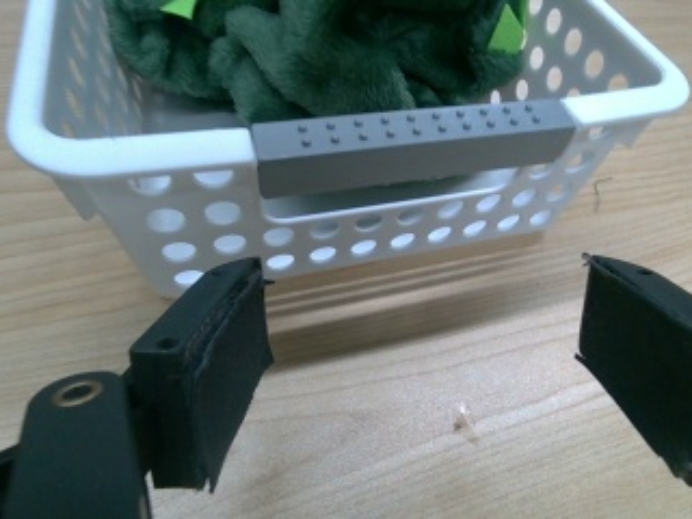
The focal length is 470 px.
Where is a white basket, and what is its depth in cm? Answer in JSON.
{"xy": [148, 158], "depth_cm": 9.4}
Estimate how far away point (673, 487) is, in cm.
14.3
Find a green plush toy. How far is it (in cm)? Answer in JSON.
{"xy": [288, 59], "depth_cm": 13.3}
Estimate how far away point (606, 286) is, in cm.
9.2
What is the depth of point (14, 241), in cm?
16.6
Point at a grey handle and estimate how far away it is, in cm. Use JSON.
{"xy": [347, 152], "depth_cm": 10.3}
